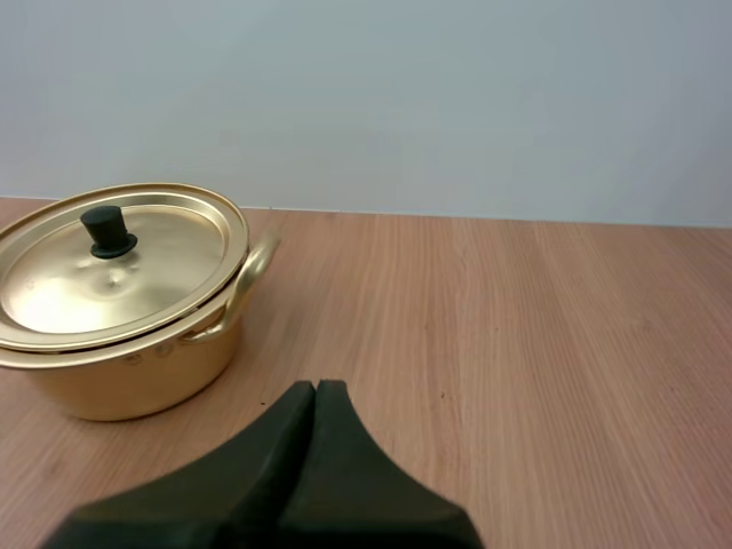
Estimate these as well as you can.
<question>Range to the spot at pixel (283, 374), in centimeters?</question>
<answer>approx. 30.0 cm</answer>
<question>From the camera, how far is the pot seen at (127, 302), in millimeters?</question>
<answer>approx. 250 mm</answer>
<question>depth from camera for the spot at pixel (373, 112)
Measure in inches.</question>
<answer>approx. 16.8 in</answer>
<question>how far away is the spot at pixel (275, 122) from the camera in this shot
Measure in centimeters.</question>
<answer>approx. 44.2 cm</answer>
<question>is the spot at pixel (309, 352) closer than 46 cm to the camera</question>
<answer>yes</answer>
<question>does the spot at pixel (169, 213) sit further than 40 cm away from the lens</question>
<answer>no</answer>
